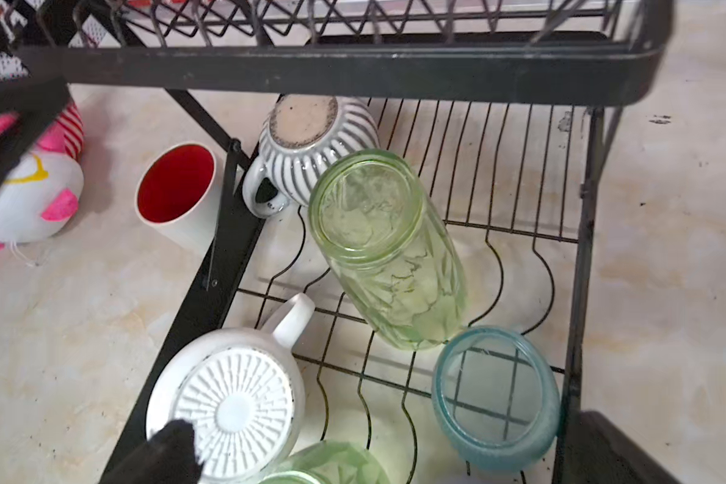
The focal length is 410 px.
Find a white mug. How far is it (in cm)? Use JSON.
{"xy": [177, 192], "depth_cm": 41.6}
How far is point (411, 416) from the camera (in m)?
0.297
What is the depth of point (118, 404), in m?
0.385
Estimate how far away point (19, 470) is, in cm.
38.3
